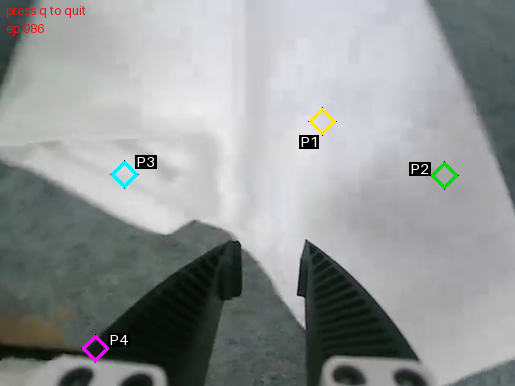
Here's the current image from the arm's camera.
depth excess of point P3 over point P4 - 12.3 centimetres
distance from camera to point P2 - 21.0 centimetres
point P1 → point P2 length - 8.0 centimetres
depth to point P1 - 19.6 centimetres
